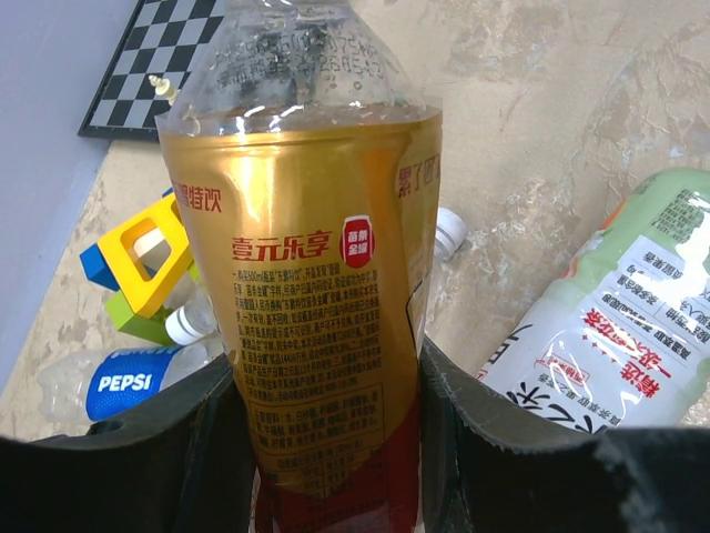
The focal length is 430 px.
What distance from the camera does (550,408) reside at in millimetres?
199

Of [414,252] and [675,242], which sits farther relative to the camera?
[675,242]

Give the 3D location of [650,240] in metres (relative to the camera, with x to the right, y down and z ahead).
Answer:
(0.132, -0.014, 0.196)

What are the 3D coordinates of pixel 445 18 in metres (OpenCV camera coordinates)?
(0.073, -0.221, 0.377)

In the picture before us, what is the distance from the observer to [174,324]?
34.4 cm

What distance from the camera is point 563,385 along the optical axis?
0.649 feet

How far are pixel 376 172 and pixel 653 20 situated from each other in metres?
0.34

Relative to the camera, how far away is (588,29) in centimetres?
32.2

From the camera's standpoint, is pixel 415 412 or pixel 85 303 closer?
pixel 415 412

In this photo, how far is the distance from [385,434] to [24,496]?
0.158ft

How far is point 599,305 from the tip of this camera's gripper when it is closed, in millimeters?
129

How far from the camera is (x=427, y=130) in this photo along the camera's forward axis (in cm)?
8.6

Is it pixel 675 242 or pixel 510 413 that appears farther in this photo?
pixel 675 242

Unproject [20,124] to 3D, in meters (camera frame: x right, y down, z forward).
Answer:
(-0.384, -0.163, 0.481)

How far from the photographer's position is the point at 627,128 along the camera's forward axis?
0.29m

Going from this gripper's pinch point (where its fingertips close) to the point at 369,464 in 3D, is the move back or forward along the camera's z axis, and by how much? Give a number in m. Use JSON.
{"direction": "back", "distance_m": 0.051}

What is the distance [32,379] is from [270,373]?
1.701 ft

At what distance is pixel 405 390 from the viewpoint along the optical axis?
95 mm

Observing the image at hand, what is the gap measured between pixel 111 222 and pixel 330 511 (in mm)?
486

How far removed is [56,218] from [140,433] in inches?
22.57

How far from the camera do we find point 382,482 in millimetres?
73

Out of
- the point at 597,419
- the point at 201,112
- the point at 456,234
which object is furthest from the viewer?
the point at 456,234

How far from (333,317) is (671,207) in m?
0.19

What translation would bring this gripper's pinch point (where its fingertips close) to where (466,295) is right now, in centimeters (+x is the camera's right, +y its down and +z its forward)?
(8.1, -0.6, 15.5)

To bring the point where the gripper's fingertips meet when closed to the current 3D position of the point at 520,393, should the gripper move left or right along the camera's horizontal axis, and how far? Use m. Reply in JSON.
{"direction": "right", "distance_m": 0.083}

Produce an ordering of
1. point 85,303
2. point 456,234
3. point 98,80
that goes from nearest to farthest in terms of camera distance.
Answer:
point 456,234, point 85,303, point 98,80

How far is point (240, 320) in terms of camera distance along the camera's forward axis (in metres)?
0.08
